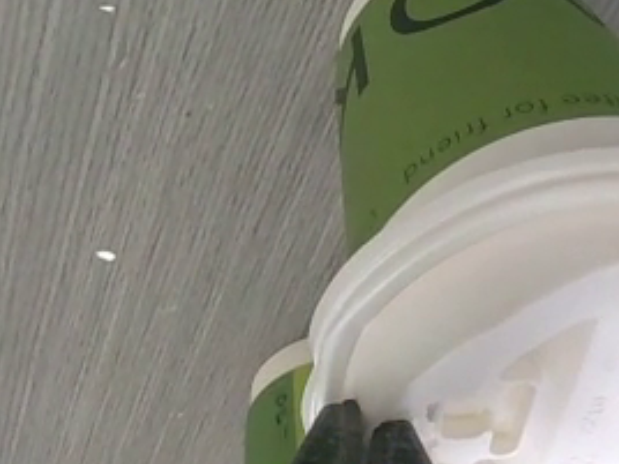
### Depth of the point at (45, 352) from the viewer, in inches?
Looks like 12.0 in.

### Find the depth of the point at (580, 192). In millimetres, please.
Its depth is about 128 mm.

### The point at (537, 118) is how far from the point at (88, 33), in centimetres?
My estimate is 13.0 cm.

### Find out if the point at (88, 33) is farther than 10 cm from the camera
Yep

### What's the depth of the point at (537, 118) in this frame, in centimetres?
About 14.3 cm from the camera.

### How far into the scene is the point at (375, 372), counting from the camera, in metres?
0.135 m, roughly.

